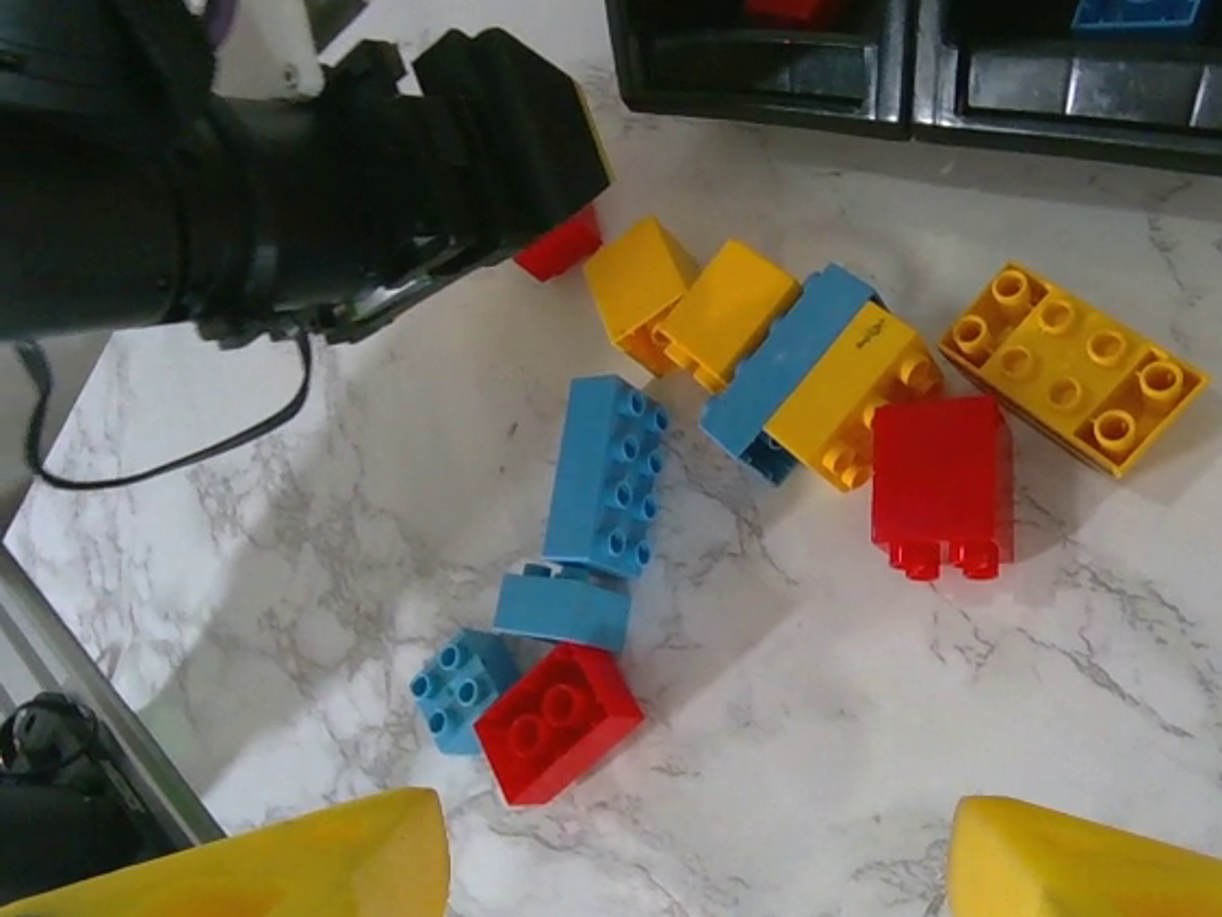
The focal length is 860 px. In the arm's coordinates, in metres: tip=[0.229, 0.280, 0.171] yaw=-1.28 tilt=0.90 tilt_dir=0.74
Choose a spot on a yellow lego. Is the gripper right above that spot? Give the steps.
Yellow lego: pixel (1071, 369)
Spot straight below the gripper: (989, 829)
Offset right in the image ~ 0.038 m
Offset up in the image ~ 0.113 m
Image right, in the arm's axes = (cos(yaw), sin(yaw)) = (cos(-1.28), sin(-1.28)) = (0.287, -0.958)
Image up, in the arm's axes = (-sin(yaw), cos(yaw)) = (0.958, 0.287)
Move = offset right * image right + offset up * image up = 0.038 * (0.287, -0.958) + 0.113 * (0.958, 0.287) = (0.119, -0.004) m
New position = tip + move = (0.229, 0.280) + (0.119, -0.004) = (0.348, 0.276) m
Length of the move = sqrt(0.119**2 + (-0.004)**2) = 0.119 m
Lined up (within 0.02 m)? 0.119 >= 0.02, so no
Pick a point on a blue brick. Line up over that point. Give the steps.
Blue brick: pixel (603, 506)
Spot straight below the gripper: (989, 829)
Offset right in the image ~ -0.104 m
Offset up in the image ~ 0.098 m
Image right, in the arm's axes = (cos(yaw), sin(yaw)) = (cos(-1.28), sin(-1.28)) = (0.287, -0.958)
Image up, in the arm's axes = (-sin(yaw), cos(yaw)) = (0.958, 0.287)
Move = offset right * image right + offset up * image up = -0.104 * (0.287, -0.958) + 0.098 * (0.958, 0.287) = (0.064, 0.128) m
New position = tip + move = (0.229, 0.280) + (0.064, 0.128) = (0.293, 0.408) m
Length of the move = sqrt(0.064**2 + 0.128**2) = 0.143 m
Already lined up (within 0.02 m)? 0.143 >= 0.02, so no
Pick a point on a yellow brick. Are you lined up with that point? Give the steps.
Yellow brick: pixel (739, 293)
Spot straight below the gripper: (989, 829)
Offset right in the image ~ -0.051 m
Offset up in the image ~ 0.157 m
Image right, in the arm's axes = (cos(yaw), sin(yaw)) = (cos(-1.28), sin(-1.28)) = (0.287, -0.958)
Image up, in the arm's axes = (-sin(yaw), cos(yaw)) = (0.958, 0.287)
Move = offset right * image right + offset up * image up = -0.051 * (0.287, -0.958) + 0.157 * (0.958, 0.287) = (0.136, 0.094) m
New position = tip + move = (0.229, 0.280) + (0.136, 0.094) = (0.365, 0.374) m
Length of the move = sqrt(0.136**2 + 0.094**2) = 0.165 m
Lined up (within 0.02 m)? 0.165 >= 0.02, so no
